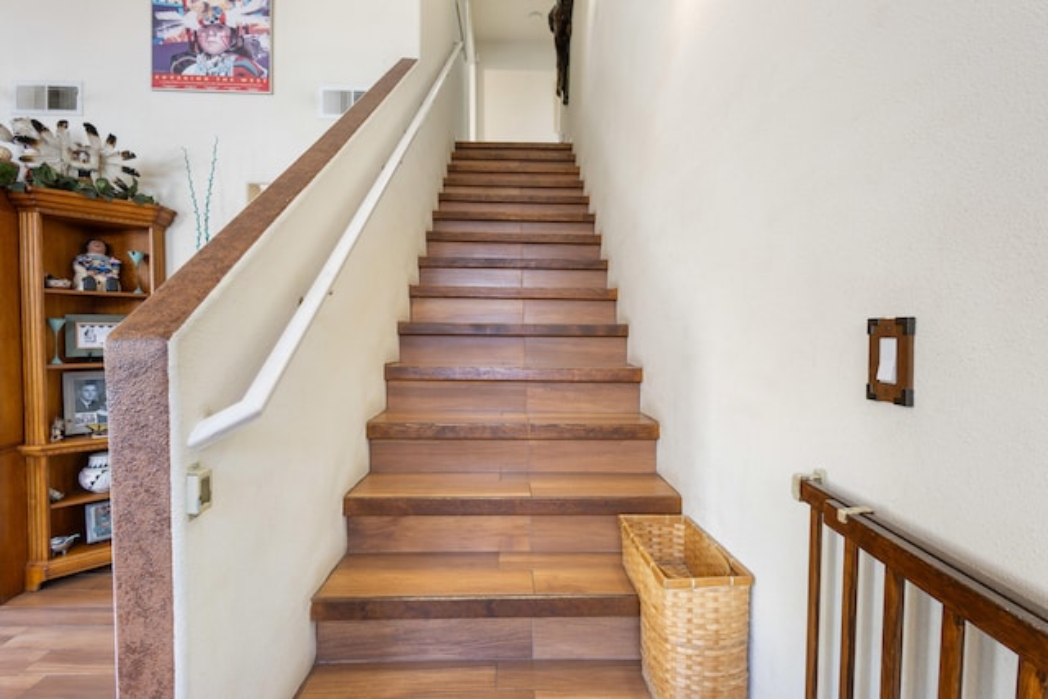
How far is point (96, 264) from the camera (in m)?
2.154
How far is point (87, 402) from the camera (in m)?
2.135
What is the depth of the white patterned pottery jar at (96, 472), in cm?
214.5
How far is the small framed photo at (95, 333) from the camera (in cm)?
212.1
